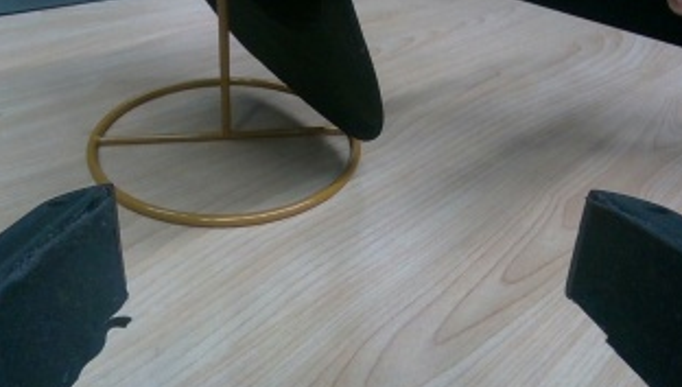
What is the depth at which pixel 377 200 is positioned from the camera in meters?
0.253

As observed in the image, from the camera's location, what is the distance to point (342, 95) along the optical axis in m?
0.226

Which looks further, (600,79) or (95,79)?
(600,79)

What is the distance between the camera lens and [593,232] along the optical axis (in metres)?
0.083

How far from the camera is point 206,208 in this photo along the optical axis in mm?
233

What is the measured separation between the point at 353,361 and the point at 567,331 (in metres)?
0.089

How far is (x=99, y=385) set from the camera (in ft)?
0.512

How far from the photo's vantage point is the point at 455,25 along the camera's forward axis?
0.499 metres

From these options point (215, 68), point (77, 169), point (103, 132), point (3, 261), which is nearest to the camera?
point (3, 261)

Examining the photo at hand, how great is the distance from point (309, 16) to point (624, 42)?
1.394 feet

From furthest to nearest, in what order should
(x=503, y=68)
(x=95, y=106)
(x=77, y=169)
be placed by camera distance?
(x=503, y=68) → (x=95, y=106) → (x=77, y=169)

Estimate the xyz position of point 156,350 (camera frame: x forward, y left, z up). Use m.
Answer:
(0.169, 0.068, -0.058)

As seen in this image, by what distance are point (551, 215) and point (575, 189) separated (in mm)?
35

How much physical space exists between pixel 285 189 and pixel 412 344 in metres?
0.107

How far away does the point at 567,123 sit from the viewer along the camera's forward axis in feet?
1.129

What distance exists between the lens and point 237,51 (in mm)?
395

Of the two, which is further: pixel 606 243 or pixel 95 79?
pixel 95 79

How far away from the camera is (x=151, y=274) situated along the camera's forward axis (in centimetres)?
19.6

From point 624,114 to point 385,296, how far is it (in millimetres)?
270

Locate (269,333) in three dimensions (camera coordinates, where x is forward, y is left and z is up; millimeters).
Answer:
(181, 27, -54)

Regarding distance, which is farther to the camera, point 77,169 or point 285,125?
point 285,125

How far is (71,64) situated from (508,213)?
330 mm

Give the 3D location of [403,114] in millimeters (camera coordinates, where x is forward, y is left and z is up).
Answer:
(332, -42, 54)
